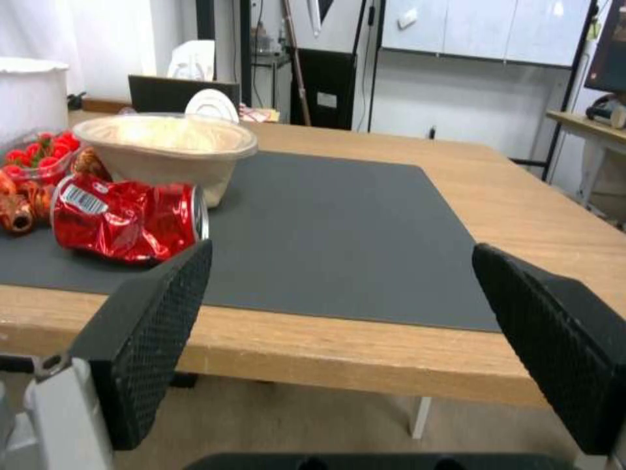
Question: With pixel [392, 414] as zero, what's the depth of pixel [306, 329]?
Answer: Around -0.901 m, I think.

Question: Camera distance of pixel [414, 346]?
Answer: 0.234 m from the camera.

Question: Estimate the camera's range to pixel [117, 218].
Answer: Maybe 0.287 m.

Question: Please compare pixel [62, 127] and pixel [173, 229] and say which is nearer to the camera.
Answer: Pixel [173, 229] is in front.

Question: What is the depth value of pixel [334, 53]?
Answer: Somewhere near 2.622 m.

